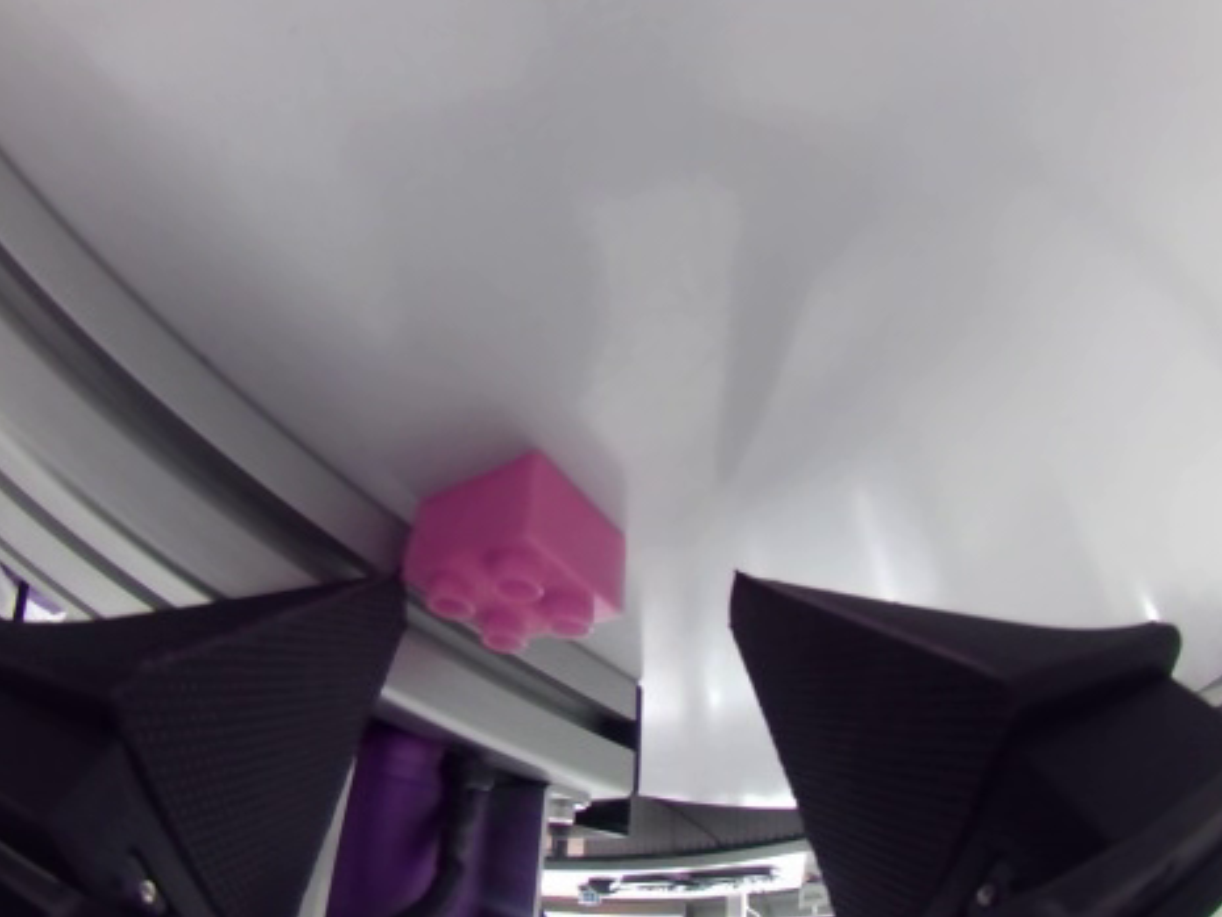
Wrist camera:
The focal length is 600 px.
- Width of the pink brick please.
- 39 mm
- What distance is the pink brick from the camera at?
- 98 mm
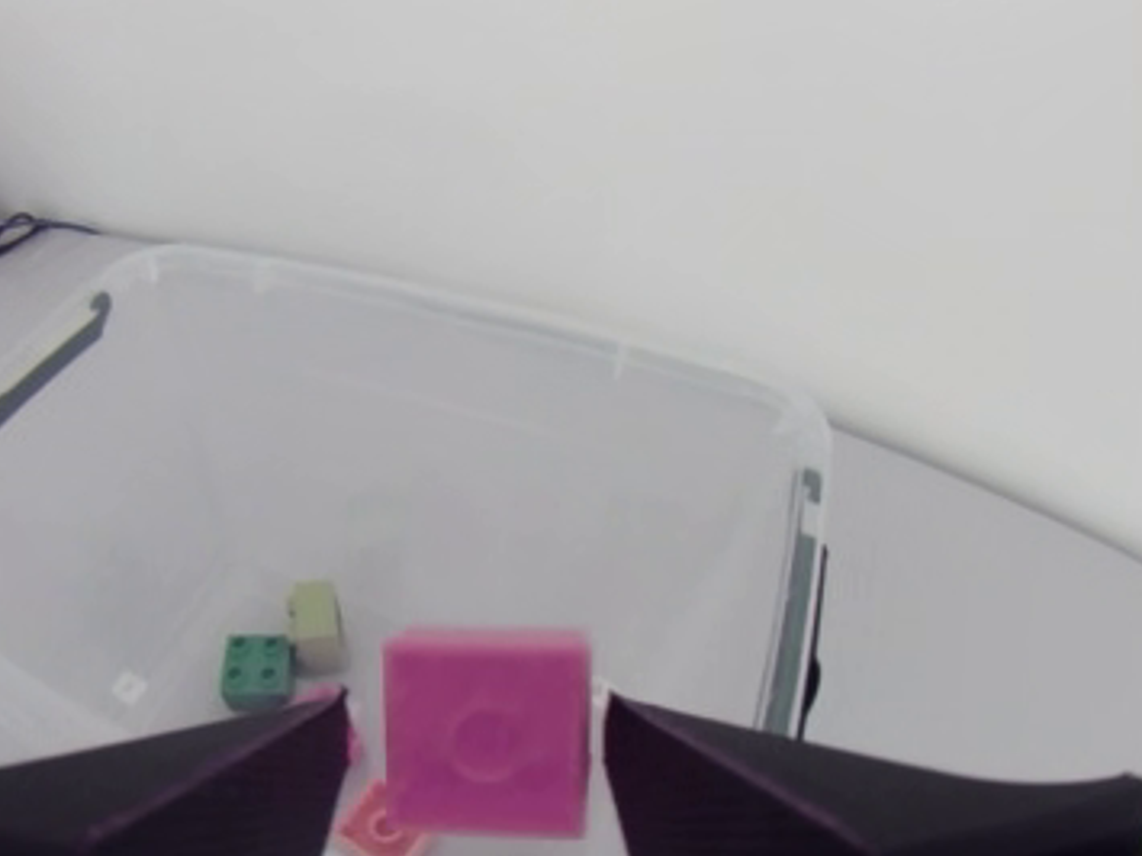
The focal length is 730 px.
- What distance is the pink brick from the camera at?
- 121 mm
